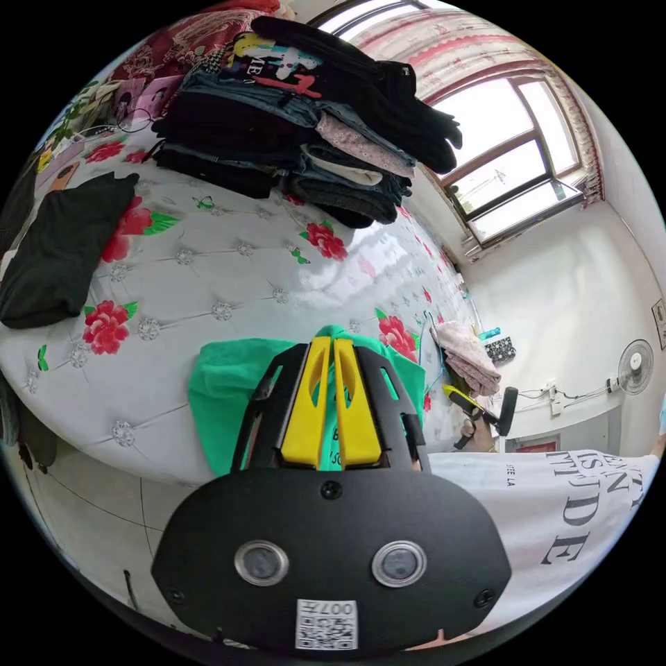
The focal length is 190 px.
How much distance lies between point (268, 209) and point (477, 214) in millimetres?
2685

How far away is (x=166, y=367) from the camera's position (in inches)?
8.75

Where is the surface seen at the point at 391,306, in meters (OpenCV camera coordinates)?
(0.207, -0.119, 0.689)

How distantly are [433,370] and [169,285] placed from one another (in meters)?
0.874

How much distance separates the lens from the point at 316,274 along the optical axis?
49.4 cm

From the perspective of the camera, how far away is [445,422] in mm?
696

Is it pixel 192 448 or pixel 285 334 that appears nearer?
pixel 192 448

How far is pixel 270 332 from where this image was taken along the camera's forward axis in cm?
35.5

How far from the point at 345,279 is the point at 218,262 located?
1.157ft

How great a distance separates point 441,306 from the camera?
1143 millimetres

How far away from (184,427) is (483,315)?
286.8 cm

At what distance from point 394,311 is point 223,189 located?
66.8 centimetres

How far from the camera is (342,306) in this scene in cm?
51.2

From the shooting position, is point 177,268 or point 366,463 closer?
point 366,463

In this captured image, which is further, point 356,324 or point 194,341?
point 356,324

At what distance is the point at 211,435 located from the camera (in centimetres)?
22.6

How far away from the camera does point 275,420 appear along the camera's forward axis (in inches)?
2.77

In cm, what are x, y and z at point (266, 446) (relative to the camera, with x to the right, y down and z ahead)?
(-2.5, 3.8, 6.1)

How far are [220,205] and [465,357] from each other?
103.0cm

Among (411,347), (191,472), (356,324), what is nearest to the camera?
(191,472)

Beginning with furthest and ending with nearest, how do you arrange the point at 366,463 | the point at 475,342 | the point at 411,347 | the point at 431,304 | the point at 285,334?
1. the point at 431,304
2. the point at 475,342
3. the point at 411,347
4. the point at 285,334
5. the point at 366,463

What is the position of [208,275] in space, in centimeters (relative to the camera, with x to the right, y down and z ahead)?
(-23.5, -11.8, 30.7)

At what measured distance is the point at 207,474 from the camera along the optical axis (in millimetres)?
206
